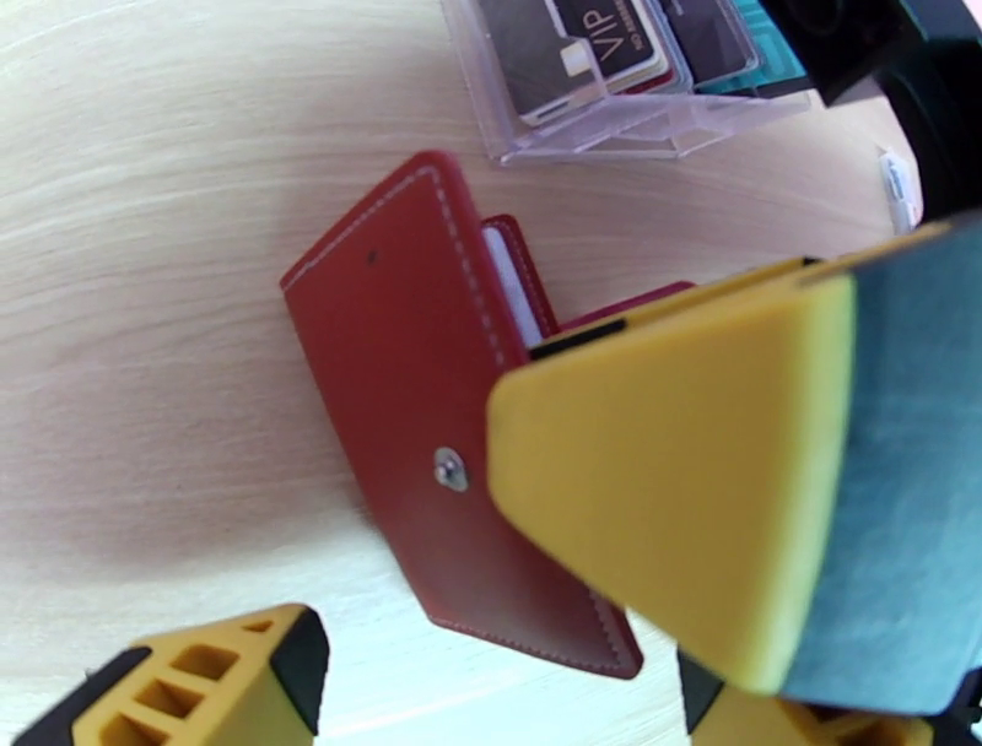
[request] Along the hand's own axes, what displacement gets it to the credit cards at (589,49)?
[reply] It's 0.027 metres right, 0.115 metres up and 0.105 metres forward.
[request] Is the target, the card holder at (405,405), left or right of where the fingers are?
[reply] Left.
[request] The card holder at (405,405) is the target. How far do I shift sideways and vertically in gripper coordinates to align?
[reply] The in-plane displacement from the gripper axis to the card holder at (405,405) amounts to 0.021 metres left and 0.031 metres up.
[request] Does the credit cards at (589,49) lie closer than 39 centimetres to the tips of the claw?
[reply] yes
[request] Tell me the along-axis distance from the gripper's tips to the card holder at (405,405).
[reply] 0.034 metres or so.
